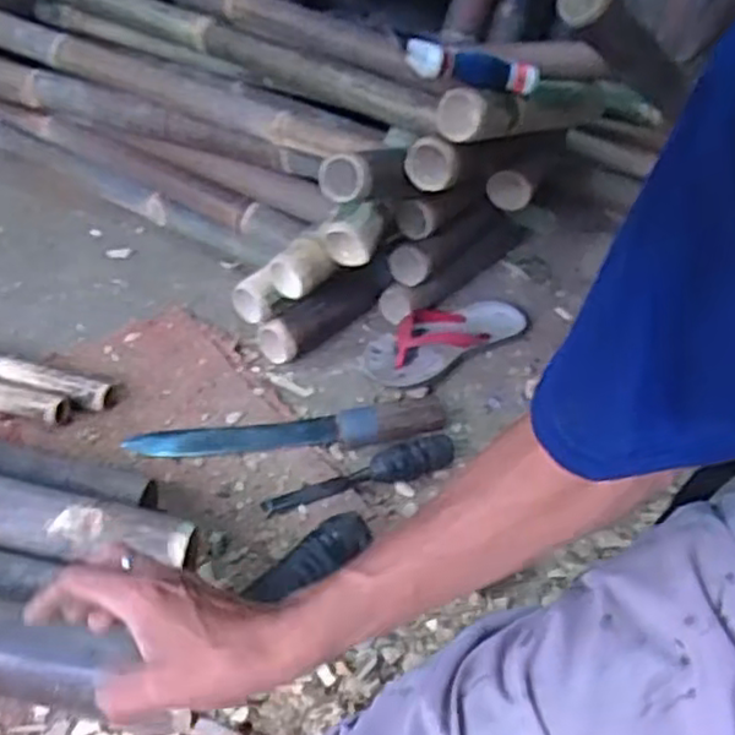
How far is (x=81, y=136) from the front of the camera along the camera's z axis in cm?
112.6

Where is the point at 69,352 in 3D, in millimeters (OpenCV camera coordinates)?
(-335, -17, 918)

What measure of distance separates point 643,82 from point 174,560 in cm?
60.6

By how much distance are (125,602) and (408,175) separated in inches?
20.50

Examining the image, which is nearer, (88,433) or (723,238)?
(723,238)

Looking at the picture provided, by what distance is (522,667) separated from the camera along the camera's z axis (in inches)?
18.24

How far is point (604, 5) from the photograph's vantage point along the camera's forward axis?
706 mm

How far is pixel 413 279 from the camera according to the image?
0.97m

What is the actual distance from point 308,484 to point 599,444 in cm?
49.3

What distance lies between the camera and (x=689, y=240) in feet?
0.75

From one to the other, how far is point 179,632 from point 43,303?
2.232 ft

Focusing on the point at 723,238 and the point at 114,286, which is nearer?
the point at 723,238

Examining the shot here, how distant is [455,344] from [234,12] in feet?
1.57

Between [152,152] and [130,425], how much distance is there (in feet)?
1.31

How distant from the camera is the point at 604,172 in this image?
1138mm

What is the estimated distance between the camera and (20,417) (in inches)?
31.82

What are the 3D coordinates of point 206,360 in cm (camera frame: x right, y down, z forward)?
(-18.0, -0.8, 91.5)

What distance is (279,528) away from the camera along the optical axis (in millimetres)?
747

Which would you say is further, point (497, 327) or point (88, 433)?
point (497, 327)

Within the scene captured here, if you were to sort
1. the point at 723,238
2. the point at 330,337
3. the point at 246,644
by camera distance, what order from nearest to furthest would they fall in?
the point at 723,238 < the point at 246,644 < the point at 330,337

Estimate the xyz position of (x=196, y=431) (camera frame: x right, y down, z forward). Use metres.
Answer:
(-0.172, 0.065, 0.825)

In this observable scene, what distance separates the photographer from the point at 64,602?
17.16 inches

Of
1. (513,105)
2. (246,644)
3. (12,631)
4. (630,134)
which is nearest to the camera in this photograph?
(246,644)
